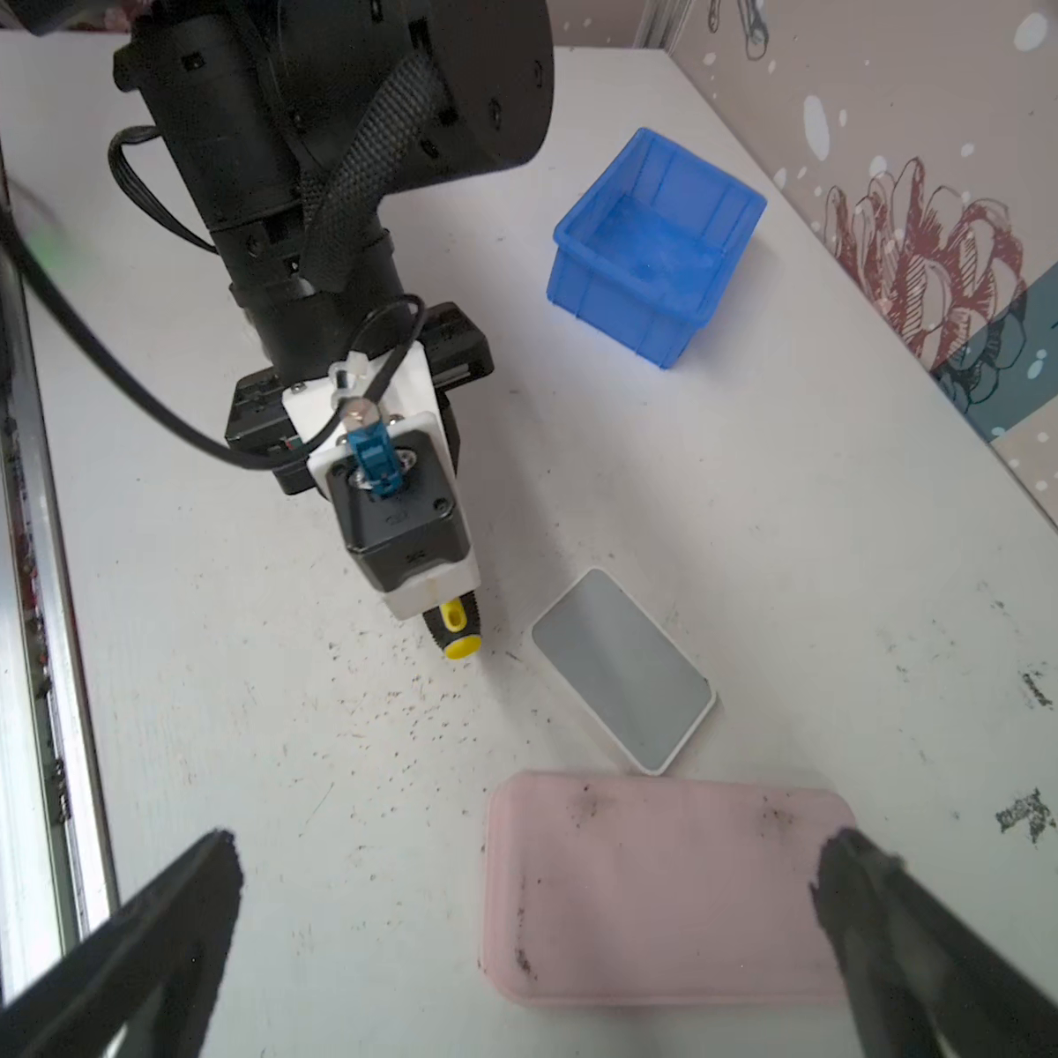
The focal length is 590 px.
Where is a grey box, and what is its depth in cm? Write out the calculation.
Location: (620, 669)
Endpoints: (586, 707), (665, 634)
Span in pixels = √((665 − 586)² + (707 − 634)²) = 108 px
Real span ≈ 6.5 cm
Distance from the camera = focal length × real span ÷ span in pixels = 590 × 6.5 ÷ 108 = 35.5 cm
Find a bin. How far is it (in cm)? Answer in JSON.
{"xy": [612, 297], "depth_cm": 46.3}
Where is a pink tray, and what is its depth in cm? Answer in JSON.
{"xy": [663, 888], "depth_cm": 28.5}
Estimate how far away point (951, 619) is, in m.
0.445
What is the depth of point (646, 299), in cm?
44.0
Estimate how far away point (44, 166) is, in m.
0.430
